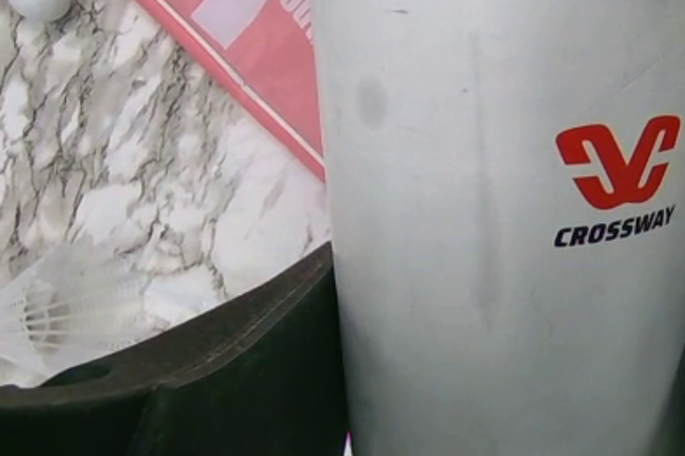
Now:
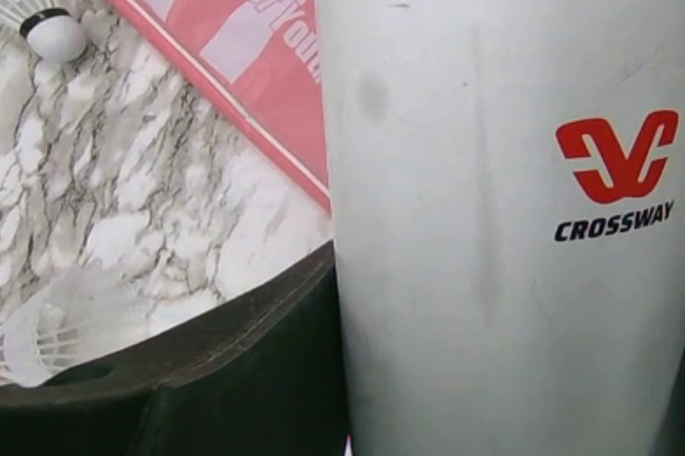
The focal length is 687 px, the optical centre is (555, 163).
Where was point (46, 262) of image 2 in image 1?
[34, 234]
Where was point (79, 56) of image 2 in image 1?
[63, 16]
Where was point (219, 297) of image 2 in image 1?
[215, 274]
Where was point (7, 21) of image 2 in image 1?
out of view
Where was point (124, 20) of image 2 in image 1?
out of view
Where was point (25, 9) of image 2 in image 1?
out of view
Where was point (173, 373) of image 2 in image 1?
on the gripper
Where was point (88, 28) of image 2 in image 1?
out of view
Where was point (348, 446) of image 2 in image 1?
on the gripper
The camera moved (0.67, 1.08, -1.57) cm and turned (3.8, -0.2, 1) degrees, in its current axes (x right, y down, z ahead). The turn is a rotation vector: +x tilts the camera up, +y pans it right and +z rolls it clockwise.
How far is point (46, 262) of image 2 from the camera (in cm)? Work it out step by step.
Match in image 1: (34, 234)
Lens distortion: too large to triangulate
Depth ≈ 34.8 cm
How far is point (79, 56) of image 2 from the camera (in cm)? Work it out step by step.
Match in image 1: (63, 16)
Lens distortion: too large to triangulate
Depth ≈ 39.2 cm
